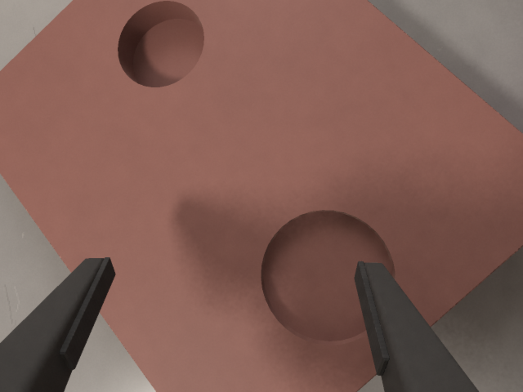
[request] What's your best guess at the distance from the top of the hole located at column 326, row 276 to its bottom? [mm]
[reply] 6
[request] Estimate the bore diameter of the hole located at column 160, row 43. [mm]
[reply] 42
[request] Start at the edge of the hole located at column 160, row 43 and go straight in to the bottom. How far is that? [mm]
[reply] 14
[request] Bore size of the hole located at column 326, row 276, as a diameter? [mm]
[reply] 51
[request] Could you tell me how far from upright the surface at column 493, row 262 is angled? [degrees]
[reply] 90
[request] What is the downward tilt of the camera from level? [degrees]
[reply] 78
